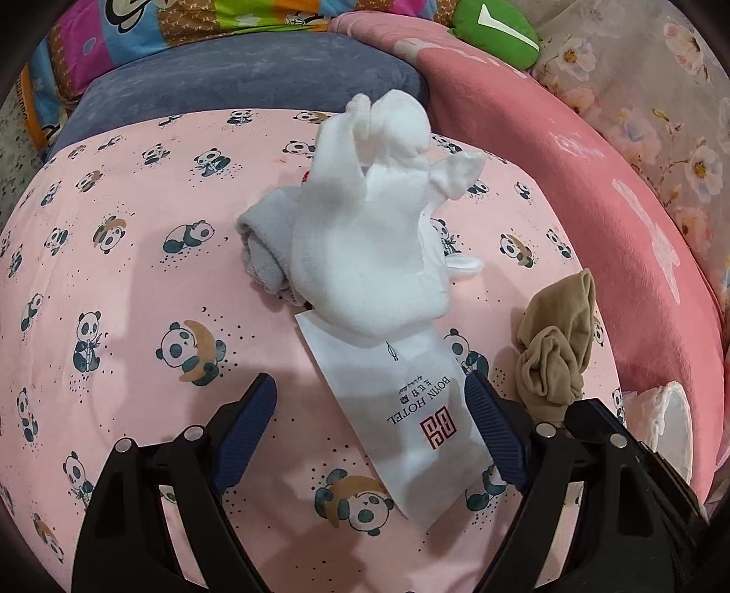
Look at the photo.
Q1. Estimate the distance from the camera to pixel (156, 223). Measure in centimeters.
A1. The depth is 13.4 centimeters.

Q2. Roughly how far is pixel (598, 244) from pixel (261, 115) in the actual scene? Measure in centimeters.
A2. Somewhere around 42.9 centimeters.

Q3. What's the depth of pixel (470, 288) in this frame? Measure in centimeters.
A3. 16.7 centimeters.

Q4. how far away is pixel (598, 244) from the camera in this shot
Measure in centimeters.
A4. Close to 28.3 centimeters.

Q5. Pixel (261, 115) or pixel (226, 255), farther from camera?
A5. That would be pixel (261, 115).

Q6. Estimate depth: pixel (535, 145). Measure in centimeters.
A6. 31.0 centimeters, roughly.

Q7. distance camera pixel (477, 497)
Measure in centimeters.
A7. It's roughly 10.9 centimeters from the lens.

